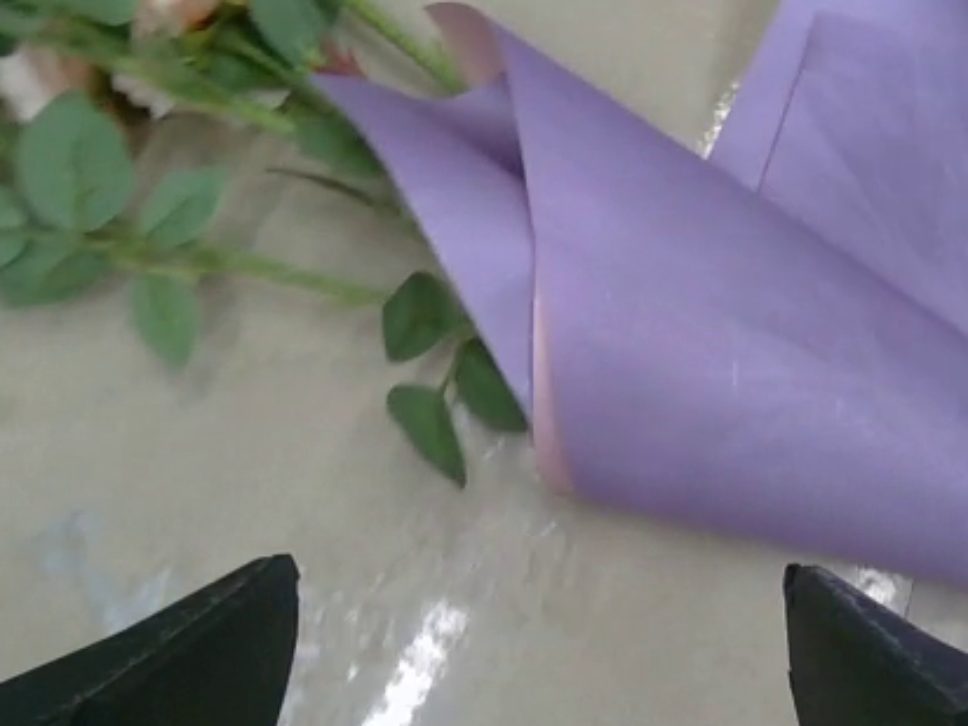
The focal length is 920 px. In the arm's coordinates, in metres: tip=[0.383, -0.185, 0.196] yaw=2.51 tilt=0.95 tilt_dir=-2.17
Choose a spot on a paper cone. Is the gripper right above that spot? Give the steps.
Paper cone: at (809, 377)
Spot straight below the gripper: (584, 550)
Offset right in the picture ≈ 0.067 m
Offset up in the picture ≈ 0.051 m
Picture right, in the arm's axes = (cos(yaw), sin(yaw)) = (cos(2.51), sin(2.51)) = (-0.807, 0.590)
Picture up, in the arm's axes = (-sin(yaw), cos(yaw)) = (-0.590, -0.807)
Move = offset right · picture right + offset up · picture up = 0.067 · (-0.807, 0.590) + 0.051 · (-0.590, -0.807) = (-0.084, -0.002) m
Target = tip + move = (0.383, -0.185) + (-0.084, -0.002) = (0.299, -0.187) m
Length of the move = √((-0.084)² + (-0.002)²) = 0.084 m
Lined up (within 0.02 m)? 0.084 ≥ 0.02, so no
